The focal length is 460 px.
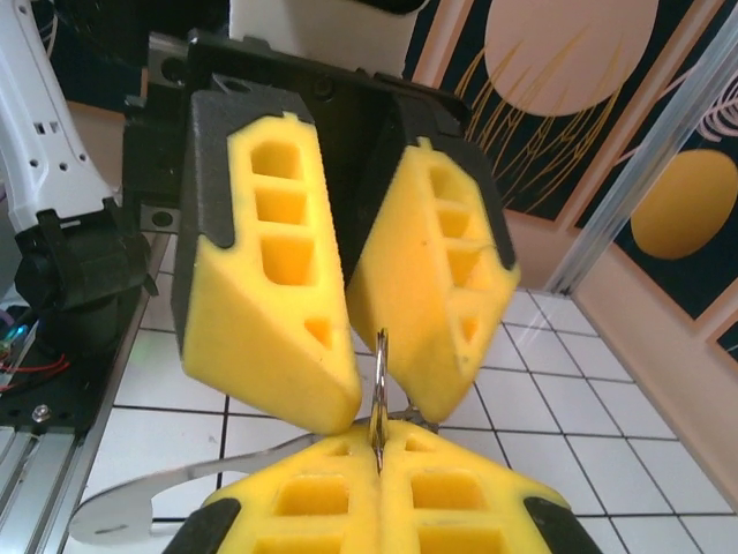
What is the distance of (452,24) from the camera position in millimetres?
609

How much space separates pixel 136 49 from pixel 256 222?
157mm

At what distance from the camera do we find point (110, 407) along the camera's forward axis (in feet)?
1.315

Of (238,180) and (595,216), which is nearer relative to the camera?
(238,180)

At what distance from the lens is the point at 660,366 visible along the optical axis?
2.340ft

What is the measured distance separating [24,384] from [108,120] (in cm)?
39.1

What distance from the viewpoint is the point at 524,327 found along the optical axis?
2.365 feet

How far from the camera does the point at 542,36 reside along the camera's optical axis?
25.07 inches

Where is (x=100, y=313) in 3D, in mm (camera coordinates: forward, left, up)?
(394, 234, -27)

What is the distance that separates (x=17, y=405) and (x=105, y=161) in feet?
1.319

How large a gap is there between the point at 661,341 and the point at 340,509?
80.3 centimetres

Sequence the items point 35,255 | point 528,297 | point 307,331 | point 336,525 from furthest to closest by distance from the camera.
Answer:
point 528,297 > point 35,255 > point 307,331 > point 336,525

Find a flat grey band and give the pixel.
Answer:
(144,498)

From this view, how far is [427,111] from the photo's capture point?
0.414 feet

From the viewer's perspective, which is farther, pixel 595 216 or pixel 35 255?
pixel 595 216

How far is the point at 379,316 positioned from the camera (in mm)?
122

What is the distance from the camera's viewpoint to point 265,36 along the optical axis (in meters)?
0.122

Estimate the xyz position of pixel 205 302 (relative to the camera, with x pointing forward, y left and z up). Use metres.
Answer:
(0.081, 0.029, -0.004)
